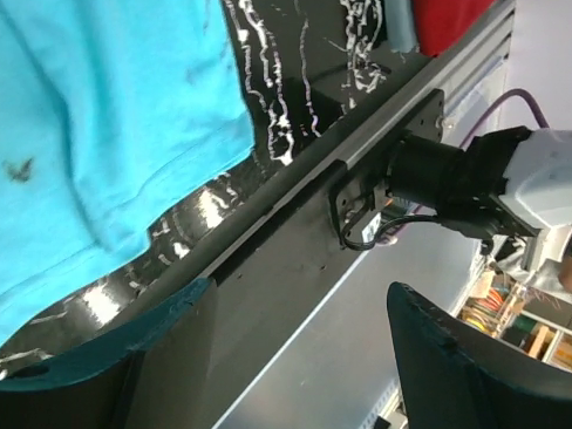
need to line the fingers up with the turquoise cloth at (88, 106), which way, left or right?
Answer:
Left
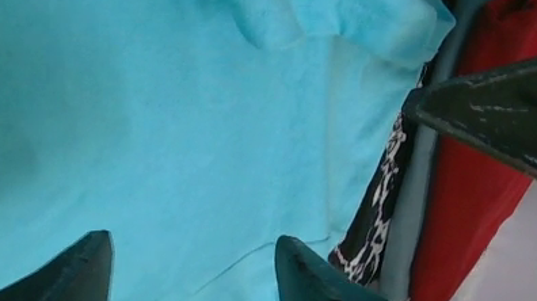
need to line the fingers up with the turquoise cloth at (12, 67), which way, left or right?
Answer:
Left
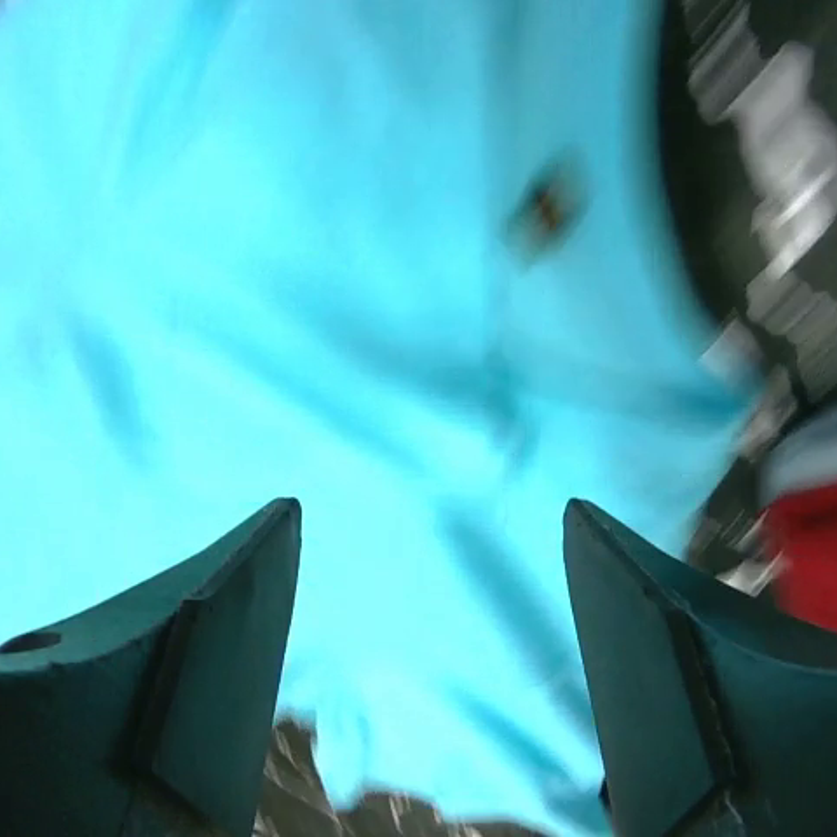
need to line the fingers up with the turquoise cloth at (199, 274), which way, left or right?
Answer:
Left
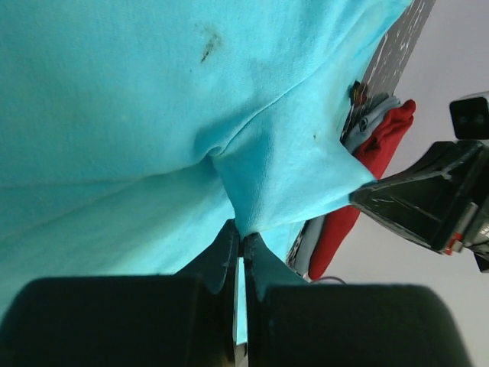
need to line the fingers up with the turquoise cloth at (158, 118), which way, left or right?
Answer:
Left
